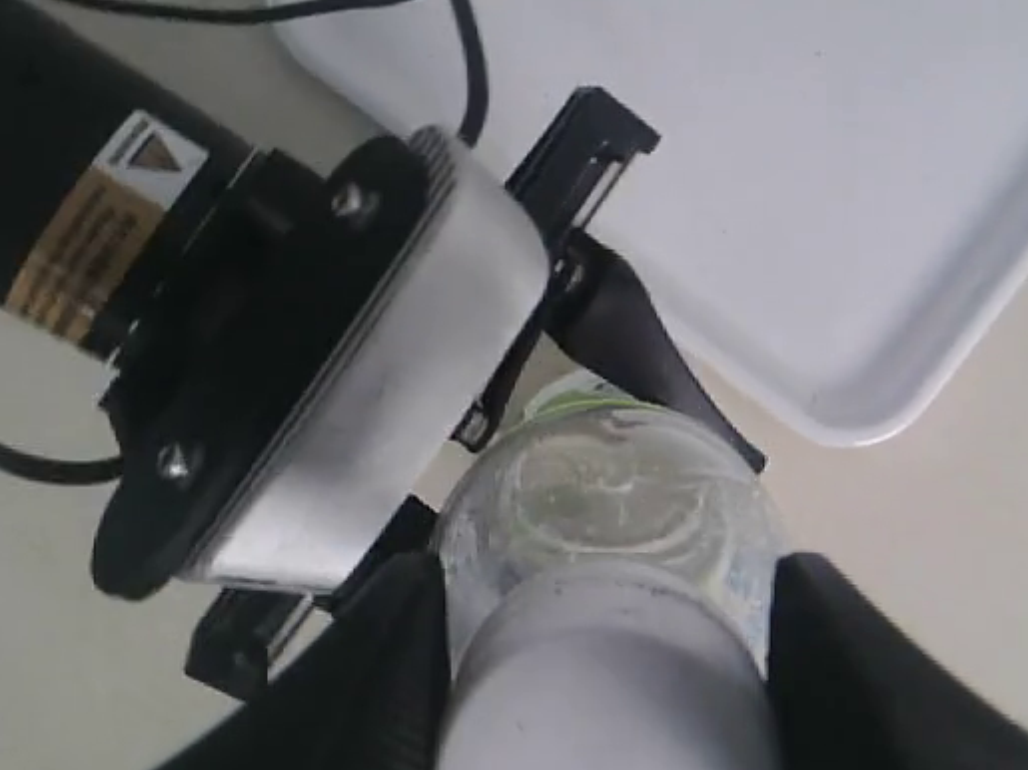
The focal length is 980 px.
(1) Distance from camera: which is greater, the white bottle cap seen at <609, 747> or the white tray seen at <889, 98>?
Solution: My answer is the white tray.
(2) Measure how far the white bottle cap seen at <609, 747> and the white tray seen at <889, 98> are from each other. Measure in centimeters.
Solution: Estimated: 29.4 cm.
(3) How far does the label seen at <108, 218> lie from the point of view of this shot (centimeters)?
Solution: Estimated at 18.1 cm.
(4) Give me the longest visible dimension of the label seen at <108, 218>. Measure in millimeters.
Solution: I'd put the label seen at <108, 218> at 45 mm.
